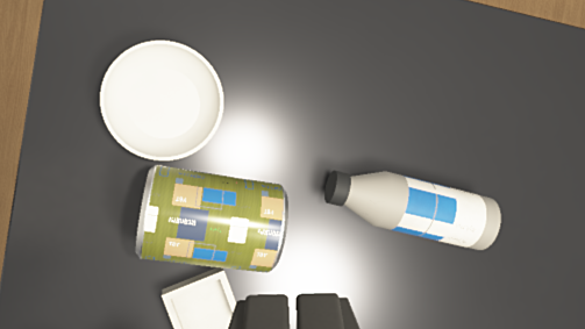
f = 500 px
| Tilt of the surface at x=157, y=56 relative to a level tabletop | 47 degrees |
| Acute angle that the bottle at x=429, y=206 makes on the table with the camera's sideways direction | 14 degrees |
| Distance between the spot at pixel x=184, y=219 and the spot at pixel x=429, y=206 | 8 inches |
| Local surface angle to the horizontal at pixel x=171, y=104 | 0 degrees |
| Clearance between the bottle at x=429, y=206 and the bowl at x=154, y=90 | 4 inches |
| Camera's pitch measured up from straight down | 13 degrees |
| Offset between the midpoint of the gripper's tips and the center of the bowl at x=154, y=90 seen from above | 3 inches |
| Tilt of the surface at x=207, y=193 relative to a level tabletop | 38 degrees |
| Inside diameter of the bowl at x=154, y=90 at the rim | 4 inches |
